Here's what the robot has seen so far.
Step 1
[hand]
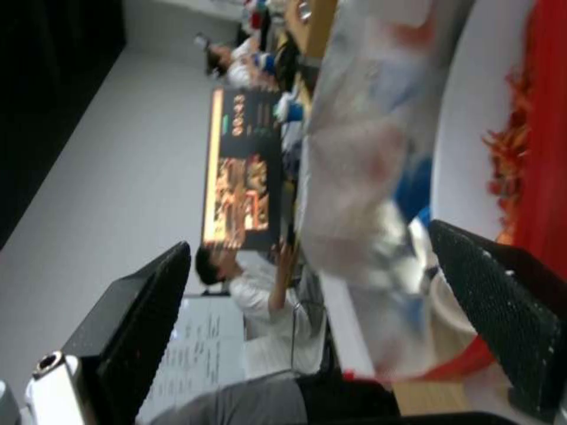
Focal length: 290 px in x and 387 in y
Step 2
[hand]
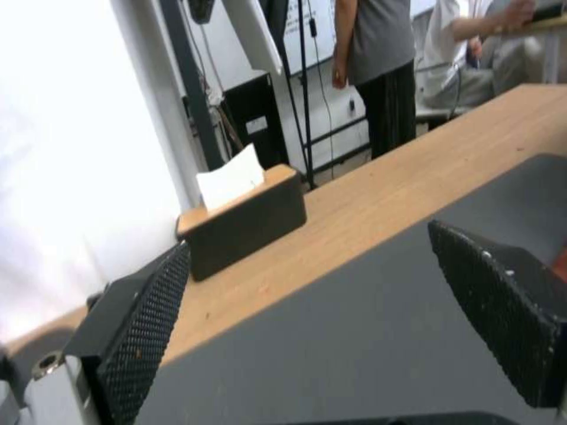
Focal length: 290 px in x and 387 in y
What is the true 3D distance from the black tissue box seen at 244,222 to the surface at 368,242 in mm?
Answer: 210
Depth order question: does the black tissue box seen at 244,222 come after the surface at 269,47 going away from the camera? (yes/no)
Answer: no
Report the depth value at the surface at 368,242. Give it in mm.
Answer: 457
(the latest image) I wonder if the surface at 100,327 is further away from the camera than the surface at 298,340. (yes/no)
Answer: no
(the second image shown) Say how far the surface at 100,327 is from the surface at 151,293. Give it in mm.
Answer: 22
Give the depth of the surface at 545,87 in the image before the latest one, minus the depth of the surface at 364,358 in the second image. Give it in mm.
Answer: -164
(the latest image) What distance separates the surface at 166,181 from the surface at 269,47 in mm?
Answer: 654
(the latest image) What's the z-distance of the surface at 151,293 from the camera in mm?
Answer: 124
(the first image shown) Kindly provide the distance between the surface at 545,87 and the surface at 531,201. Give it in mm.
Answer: 42
